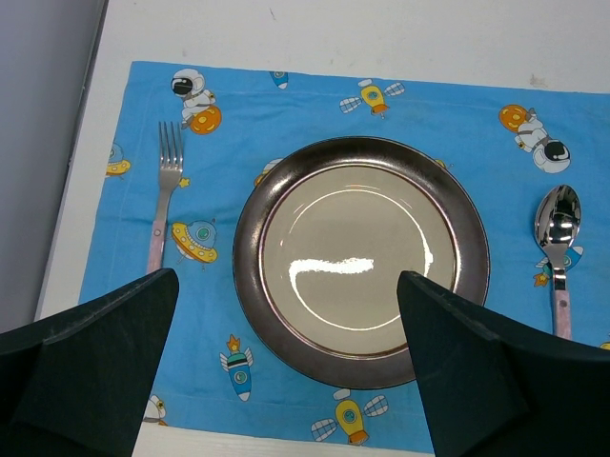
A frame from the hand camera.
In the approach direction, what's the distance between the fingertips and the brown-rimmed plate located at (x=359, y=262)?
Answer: Roughly 11.5cm.
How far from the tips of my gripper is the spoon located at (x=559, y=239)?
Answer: Roughly 30.3cm.
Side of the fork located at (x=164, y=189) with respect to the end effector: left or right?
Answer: Left.
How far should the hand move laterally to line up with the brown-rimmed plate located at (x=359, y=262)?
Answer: Right: 5.8cm.
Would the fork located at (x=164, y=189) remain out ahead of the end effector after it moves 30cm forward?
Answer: No.
